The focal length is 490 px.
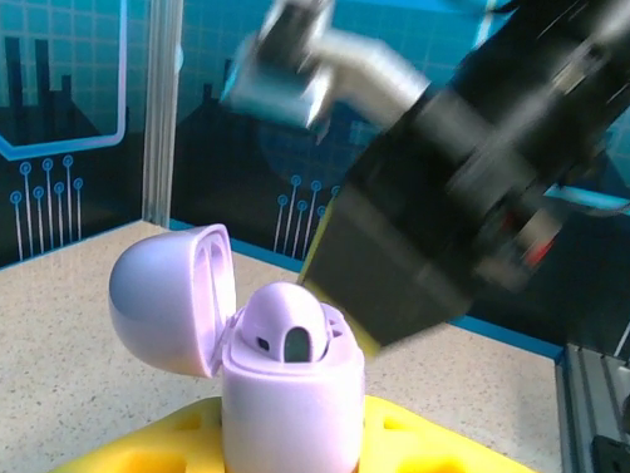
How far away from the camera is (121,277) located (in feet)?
0.233

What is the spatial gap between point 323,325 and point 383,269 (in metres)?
0.100

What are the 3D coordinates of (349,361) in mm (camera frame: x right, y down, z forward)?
(4, 16, 64)

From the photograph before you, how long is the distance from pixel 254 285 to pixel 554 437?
41.7 centimetres

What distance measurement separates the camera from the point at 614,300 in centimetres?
67.8

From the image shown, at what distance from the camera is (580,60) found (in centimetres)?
16.9

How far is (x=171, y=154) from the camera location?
0.885m

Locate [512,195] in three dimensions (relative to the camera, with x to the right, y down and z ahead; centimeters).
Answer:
(5.8, -1.2, 14.9)

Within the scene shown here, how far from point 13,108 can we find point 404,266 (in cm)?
65.2

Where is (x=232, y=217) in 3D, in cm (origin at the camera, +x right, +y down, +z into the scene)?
(-15.0, -3.4, 88.4)

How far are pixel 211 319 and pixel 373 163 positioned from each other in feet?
0.344

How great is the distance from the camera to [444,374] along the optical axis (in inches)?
23.03

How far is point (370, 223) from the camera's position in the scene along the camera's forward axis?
6.40 inches

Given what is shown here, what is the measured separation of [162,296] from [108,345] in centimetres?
51.3

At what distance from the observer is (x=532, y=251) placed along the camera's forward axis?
0.154 m

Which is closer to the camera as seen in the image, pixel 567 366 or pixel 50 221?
pixel 567 366

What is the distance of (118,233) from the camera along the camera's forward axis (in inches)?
32.01

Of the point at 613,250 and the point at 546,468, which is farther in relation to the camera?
the point at 613,250

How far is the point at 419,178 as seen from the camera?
0.546ft

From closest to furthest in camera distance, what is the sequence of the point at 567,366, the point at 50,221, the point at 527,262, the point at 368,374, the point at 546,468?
the point at 527,262, the point at 546,468, the point at 368,374, the point at 567,366, the point at 50,221

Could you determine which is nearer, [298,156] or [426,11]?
[426,11]

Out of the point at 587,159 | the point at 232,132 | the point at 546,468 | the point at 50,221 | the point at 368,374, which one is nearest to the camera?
the point at 587,159

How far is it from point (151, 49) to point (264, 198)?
0.317 metres
